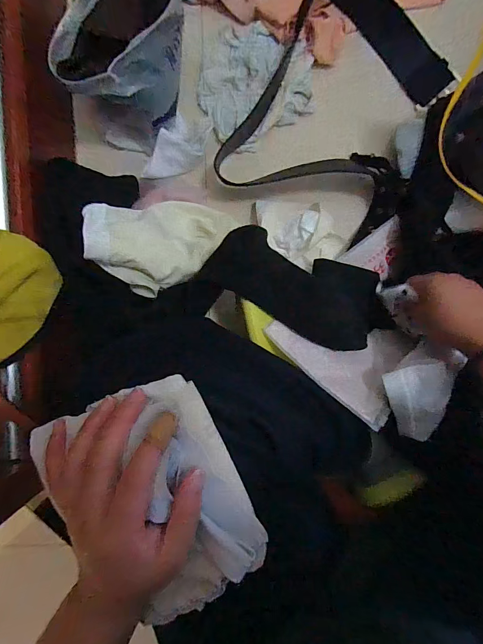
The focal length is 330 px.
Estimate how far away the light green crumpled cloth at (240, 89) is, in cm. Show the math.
Edges: (251, 24), (251, 150)
Physical size ≈ 17.0 cm
Size in pixels = 150 - 24 = 126 px
Depth = focal length × physical size / size in pixels = 330 × 17.0 / 126 = 44.5 cm
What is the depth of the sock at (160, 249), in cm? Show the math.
Edges: (82, 231), (239, 225)
Physical size ≈ 20.0 cm
Size in pixels = √((239 - 82)² + (231 - 225)²) = 157 px
Depth = focal length × physical size / size in pixels = 330 × 20.0 / 157 = 42.0 cm
